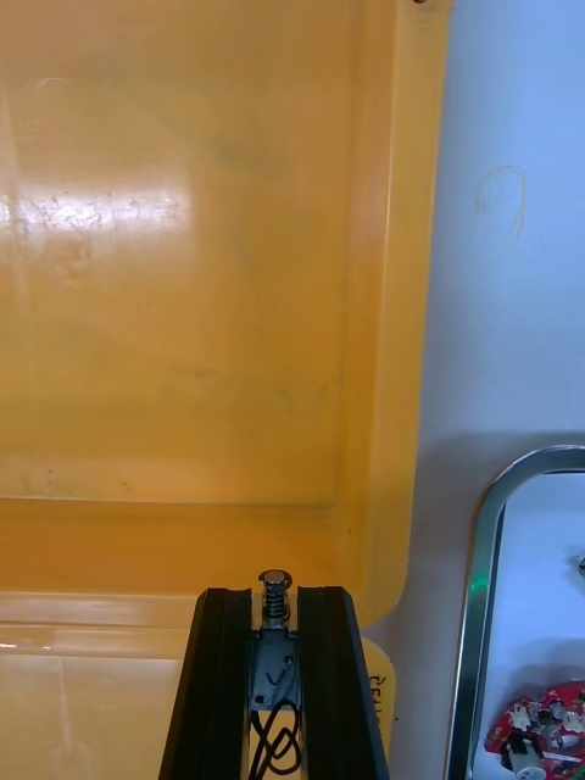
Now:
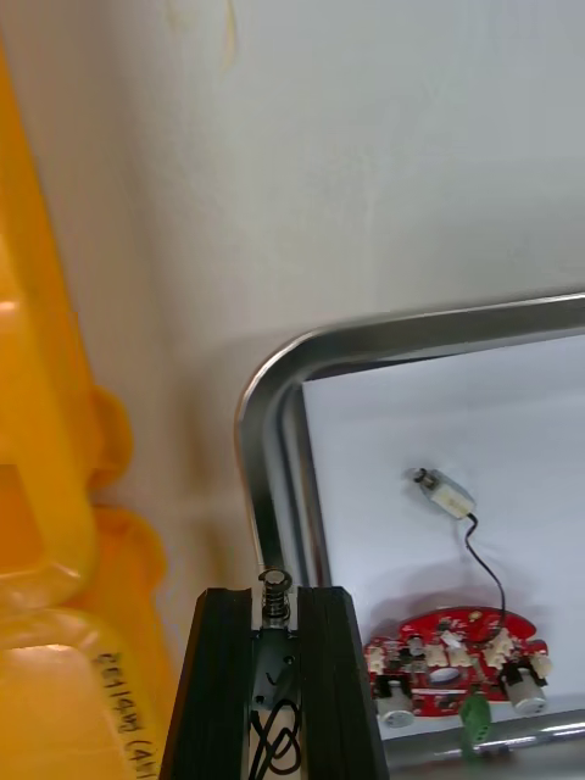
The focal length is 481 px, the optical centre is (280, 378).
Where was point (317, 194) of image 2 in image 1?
[553, 338]
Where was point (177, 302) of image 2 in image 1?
[426, 400]
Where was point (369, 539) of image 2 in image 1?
[529, 610]
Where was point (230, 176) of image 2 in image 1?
[492, 316]
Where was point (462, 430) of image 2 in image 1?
out of view
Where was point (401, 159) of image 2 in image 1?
out of view
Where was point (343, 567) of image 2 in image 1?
[501, 630]
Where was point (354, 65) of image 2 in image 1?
out of view
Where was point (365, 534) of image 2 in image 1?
[526, 605]
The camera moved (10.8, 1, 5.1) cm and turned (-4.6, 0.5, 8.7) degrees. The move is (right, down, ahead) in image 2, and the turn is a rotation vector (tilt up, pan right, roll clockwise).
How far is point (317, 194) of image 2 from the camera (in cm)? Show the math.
Same point in image 1: (553, 338)
Lens distortion: small
With the camera's turn undone = (553, 338) rotated by (4.6, -0.5, -8.7) degrees = (539, 258)
Parallax in x = 539 - 317 = 222 px
Pixels from centre = 539 - 280 = 259 px
Depth = (focal length × move right - pixels from centre × move ahead) / parallax = (481 × 10.8 - 259 × 5.1) / 222 = (5194.8 - 1320.9) / 222 = 3873.9 / 222 = 17.4 cm
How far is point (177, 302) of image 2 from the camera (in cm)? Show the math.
Same point in image 1: (426, 400)
Lens distortion: small
With the camera's turn undone = (426, 400) rotated by (4.6, -0.5, -8.7) degrees = (420, 340)
Parallax in x = 420 - 177 = 243 px
Pixels from centre = 420 - 280 = 140 px
Depth = (focal length × move right - pixels from centre × move ahead) / parallax = (481 × 10.8 - 140 × 5.1) / 243 = (5194.8 - 714) / 243 = 4480.8 / 243 = 18.4 cm
